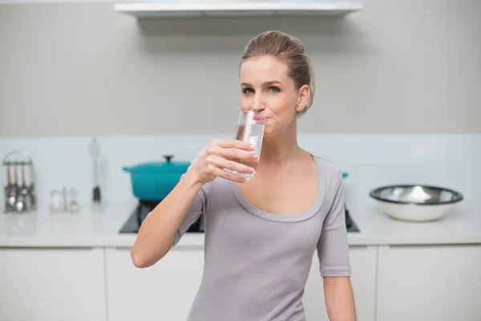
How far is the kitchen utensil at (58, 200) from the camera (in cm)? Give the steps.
Edge pixels: (56, 189), (57, 212)
Physical size: about 10.1 cm
Size in pixels = sqrt((57 - 56)^2 + (212 - 189)^2) = 23 px
Focal length: about 530 px
Depth = focal length * physical size / size in pixels = 530 * 10.1 / 23 = 232.7 cm
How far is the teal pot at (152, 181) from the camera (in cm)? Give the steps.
Edge pixels: (130, 180), (190, 163)
Physical size: about 27.2 cm
Size in pixels = sqrt((190 - 130)^2 + (180 - 163)^2) = 62 px
Depth = focal length * physical size / size in pixels = 530 * 27.2 / 62 = 232.5 cm
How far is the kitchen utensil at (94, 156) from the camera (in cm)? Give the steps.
Edge pixels: (94, 137), (95, 203)
Physical size: about 31.7 cm
Size in pixels = sqrt((95 - 94)^2 + (203 - 137)^2) = 66 px
Depth = focal length * physical size / size in pixels = 530 * 31.7 / 66 = 254.6 cm
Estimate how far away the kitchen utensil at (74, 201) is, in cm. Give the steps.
Edge pixels: (72, 188), (73, 212)
Physical size: about 11.1 cm
Size in pixels = sqrt((73 - 72)^2 + (212 - 188)^2) = 24 px
Depth = focal length * physical size / size in pixels = 530 * 11.1 / 24 = 245.1 cm
